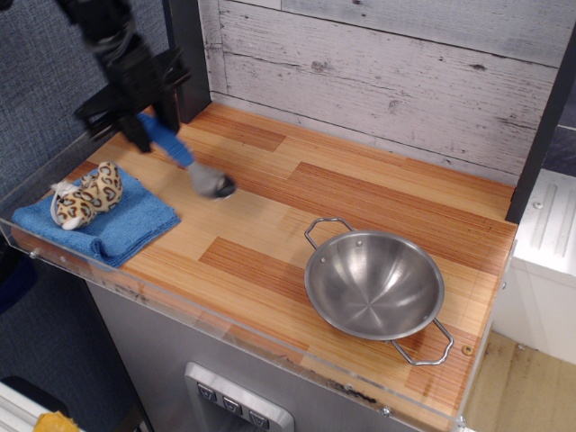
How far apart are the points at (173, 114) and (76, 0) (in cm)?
12.5
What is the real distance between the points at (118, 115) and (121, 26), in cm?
7.4
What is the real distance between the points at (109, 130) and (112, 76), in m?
0.05
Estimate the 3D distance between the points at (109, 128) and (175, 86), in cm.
6.7
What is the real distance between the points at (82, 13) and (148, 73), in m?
0.06
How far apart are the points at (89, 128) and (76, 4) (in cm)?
9.9
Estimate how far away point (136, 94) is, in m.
0.41
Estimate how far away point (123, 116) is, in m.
0.44
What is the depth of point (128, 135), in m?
0.45
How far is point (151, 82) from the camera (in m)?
0.41
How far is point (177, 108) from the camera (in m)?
0.47
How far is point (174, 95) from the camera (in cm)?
46.1
